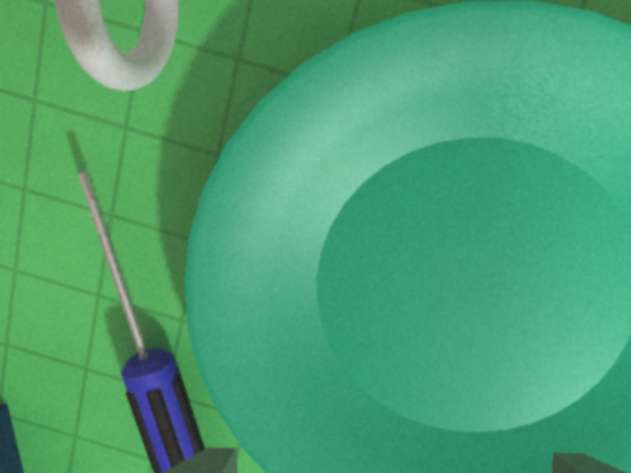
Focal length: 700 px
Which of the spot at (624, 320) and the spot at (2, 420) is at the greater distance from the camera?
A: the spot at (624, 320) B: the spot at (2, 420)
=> B
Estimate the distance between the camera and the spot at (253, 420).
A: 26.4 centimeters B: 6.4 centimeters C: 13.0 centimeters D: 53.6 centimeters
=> A
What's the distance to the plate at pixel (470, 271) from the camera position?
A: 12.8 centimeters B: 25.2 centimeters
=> B
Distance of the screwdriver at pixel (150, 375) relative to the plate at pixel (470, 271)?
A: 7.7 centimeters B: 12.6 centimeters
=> B
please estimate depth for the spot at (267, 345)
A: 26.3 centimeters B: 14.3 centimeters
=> A
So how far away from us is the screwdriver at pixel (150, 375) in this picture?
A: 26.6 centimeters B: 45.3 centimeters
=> A
